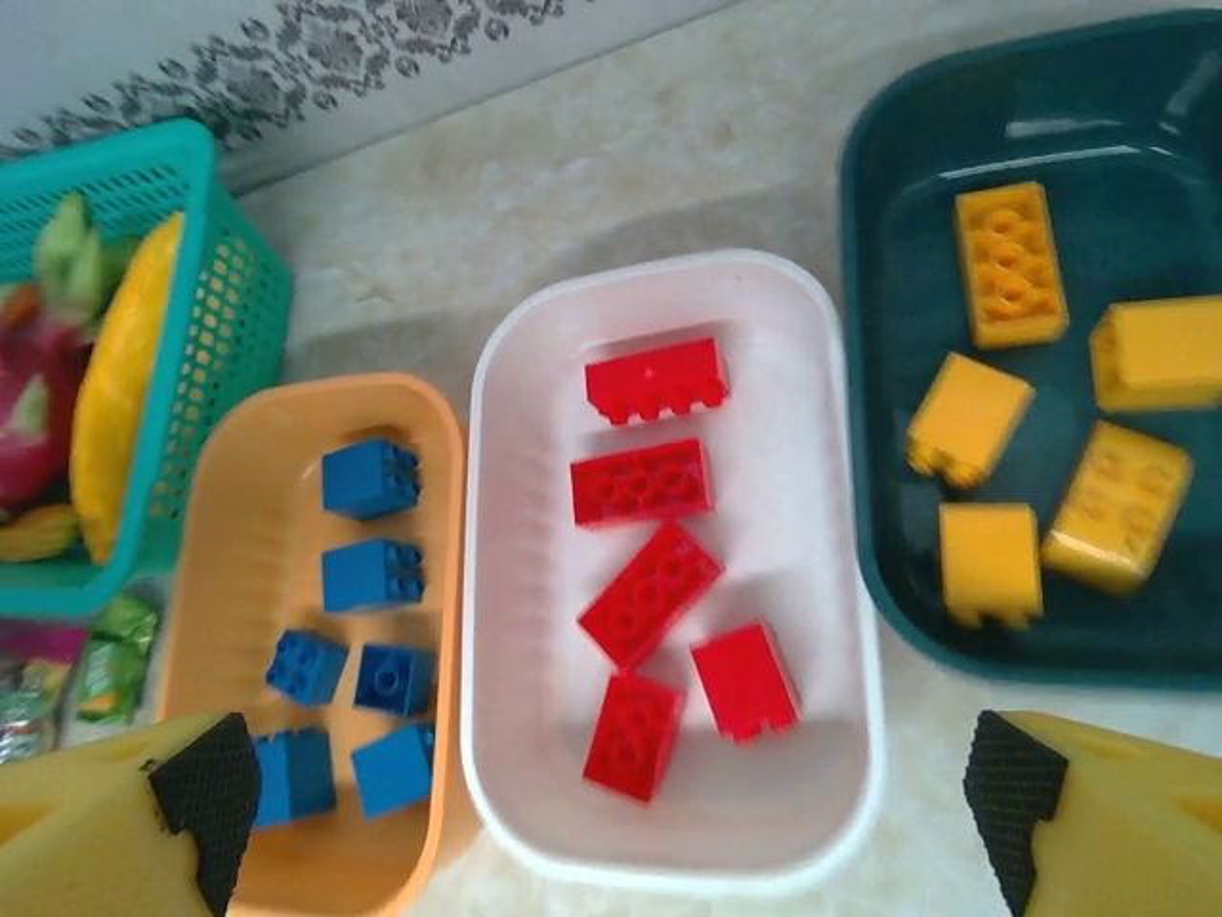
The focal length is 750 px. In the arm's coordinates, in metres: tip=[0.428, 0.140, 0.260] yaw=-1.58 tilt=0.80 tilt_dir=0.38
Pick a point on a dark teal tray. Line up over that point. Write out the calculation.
Dark teal tray: pixel (1127, 172)
Where the gripper would land: (824, 696)
Offset right in the picture ~ 0.147 m
Offset up in the picture ~ 0.217 m
Picture right, in the arm's axes = (cos(yaw), sin(yaw)) = (cos(-1.58), sin(-1.58)) = (-0.009, -1.000)
Picture up, in the arm's axes = (-sin(yaw), cos(yaw)) = (1.000, -0.009)
Move = offset right * picture right + offset up * picture up = 0.147 * (-0.009, -1.000) + 0.217 * (1.000, -0.009) = (0.216, -0.149) m
New position = tip + move = (0.428, 0.140) + (0.216, -0.149) = (0.644, -0.009) m
Distance to move = sqrt(0.216**2 + (-0.149)**2) = 0.262 m
Lined up to begin with (within 0.02 m)? 0.262 >= 0.02, so no
